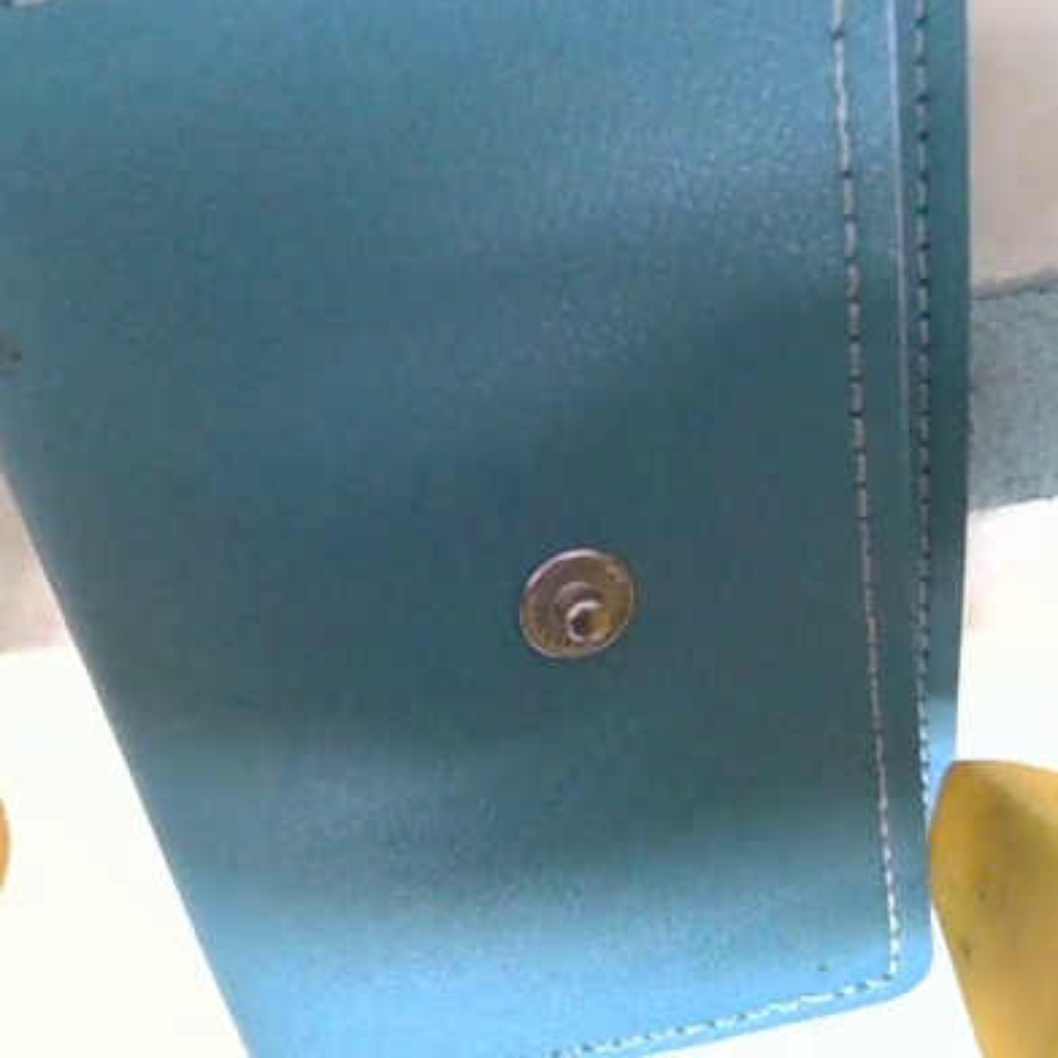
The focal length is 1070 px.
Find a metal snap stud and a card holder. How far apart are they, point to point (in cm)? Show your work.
Metal snap stud: at (577, 604), depth ~ 8.0 cm
Card holder: at (423, 439), depth ~ 7.5 cm
Difference in the image plane ~ 1.7 cm
Depth difference = 8.0 - 7.5 = 0.5 cm
Distance = sqrt(difference in the image plane**2 + depth difference**2) = sqrt(1.7**2 + 0.5**2) = 1.8 cm
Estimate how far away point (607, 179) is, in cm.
6.8
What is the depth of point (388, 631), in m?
0.081
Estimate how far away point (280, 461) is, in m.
0.076
